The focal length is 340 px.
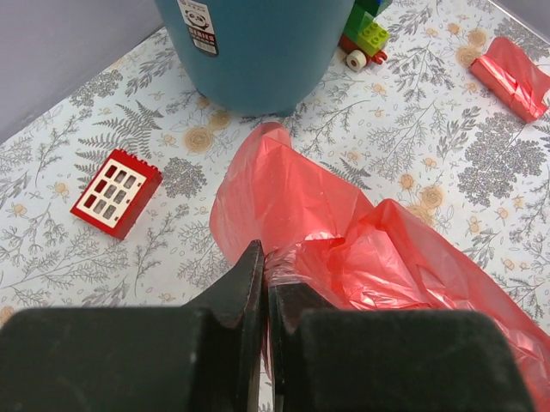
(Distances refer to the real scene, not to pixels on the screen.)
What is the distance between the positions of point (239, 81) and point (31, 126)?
1.032 ft

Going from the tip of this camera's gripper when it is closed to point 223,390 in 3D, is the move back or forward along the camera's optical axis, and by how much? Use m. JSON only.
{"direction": "back", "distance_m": 0.103}

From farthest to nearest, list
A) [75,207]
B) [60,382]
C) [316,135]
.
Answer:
[316,135] → [75,207] → [60,382]

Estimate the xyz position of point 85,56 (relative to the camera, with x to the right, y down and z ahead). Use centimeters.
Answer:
(-25.7, -21.5, 46.8)

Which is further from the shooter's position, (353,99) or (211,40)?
(353,99)

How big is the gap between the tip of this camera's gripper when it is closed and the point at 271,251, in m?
0.023

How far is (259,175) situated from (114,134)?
0.398 meters

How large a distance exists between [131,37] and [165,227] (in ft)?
0.976

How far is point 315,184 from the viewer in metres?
0.135

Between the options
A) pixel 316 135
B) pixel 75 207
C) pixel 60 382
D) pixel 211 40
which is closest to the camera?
pixel 60 382

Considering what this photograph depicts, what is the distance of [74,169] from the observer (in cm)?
45.1

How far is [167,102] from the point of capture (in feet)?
1.574

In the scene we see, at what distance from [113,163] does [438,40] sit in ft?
1.677

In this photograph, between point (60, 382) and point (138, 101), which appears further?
point (138, 101)

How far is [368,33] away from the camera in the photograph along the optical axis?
460mm

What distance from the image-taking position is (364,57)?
0.480m

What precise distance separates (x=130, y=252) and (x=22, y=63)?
270mm

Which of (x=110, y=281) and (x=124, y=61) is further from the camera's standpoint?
(x=124, y=61)

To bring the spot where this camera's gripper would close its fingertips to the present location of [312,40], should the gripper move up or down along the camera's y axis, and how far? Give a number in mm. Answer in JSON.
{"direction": "up", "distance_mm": 185}

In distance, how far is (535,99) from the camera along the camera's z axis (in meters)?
0.465

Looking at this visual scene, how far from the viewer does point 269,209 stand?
0.429 feet

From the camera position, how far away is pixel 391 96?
491 millimetres

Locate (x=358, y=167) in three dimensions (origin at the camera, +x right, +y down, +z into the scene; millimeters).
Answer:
(124, -57, 462)

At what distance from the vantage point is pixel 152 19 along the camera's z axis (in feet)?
1.661

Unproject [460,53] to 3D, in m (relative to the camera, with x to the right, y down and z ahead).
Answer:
(0.295, -0.239, 0.512)

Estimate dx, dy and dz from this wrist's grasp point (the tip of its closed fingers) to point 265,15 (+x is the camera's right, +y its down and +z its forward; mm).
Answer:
(-1, -176, 124)

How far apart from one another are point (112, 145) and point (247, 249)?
40.4 centimetres
